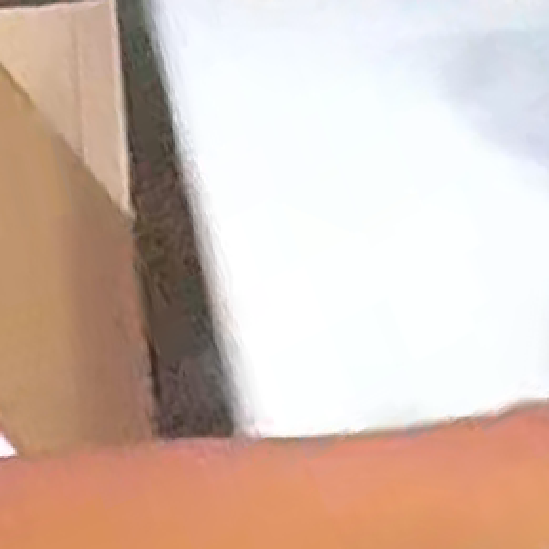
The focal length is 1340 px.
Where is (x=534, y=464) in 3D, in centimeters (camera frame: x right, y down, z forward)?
(6.5, 4.7, 34.1)

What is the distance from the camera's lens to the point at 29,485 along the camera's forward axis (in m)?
0.334

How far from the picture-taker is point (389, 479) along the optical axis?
13.35 inches

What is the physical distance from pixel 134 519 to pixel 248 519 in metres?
0.028

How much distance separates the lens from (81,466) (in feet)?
1.109

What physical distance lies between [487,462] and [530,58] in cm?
37.8

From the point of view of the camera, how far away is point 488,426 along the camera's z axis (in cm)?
35.0

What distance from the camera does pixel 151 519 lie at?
1.088ft

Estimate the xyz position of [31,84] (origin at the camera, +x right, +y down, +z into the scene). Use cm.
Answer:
(-14.1, -11.0, 76.3)

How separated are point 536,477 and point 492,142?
0.373 metres

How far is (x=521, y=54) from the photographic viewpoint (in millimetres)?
680

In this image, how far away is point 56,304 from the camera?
71.3 cm

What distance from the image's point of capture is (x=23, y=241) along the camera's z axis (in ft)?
2.269

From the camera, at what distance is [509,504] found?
1.104ft

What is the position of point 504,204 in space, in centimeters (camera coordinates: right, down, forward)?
(11.5, -3.5, 67.5)
